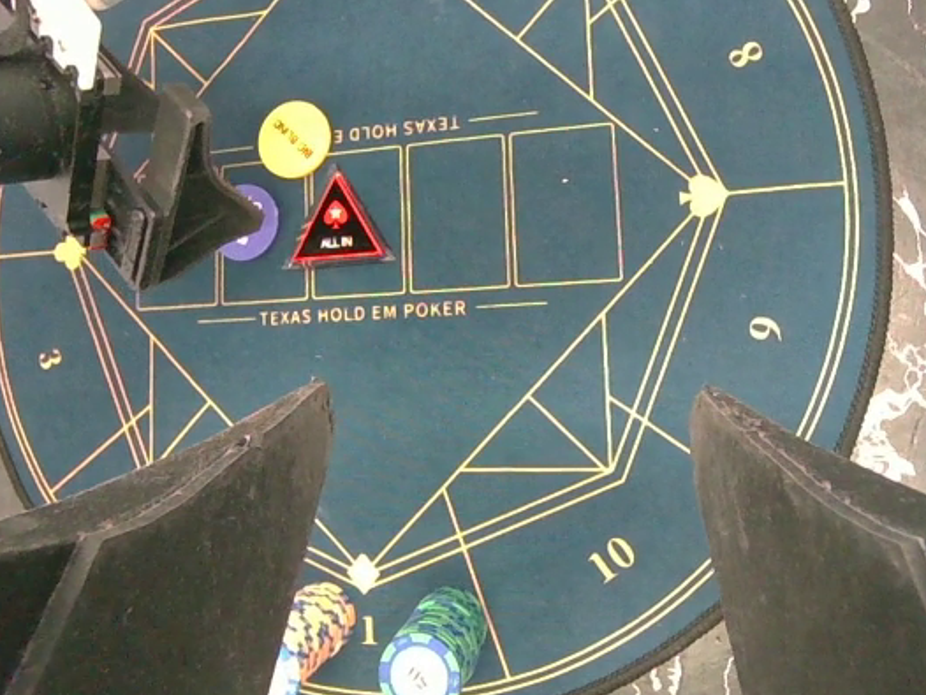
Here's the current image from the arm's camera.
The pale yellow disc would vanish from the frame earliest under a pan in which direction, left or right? right
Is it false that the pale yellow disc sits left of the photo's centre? no
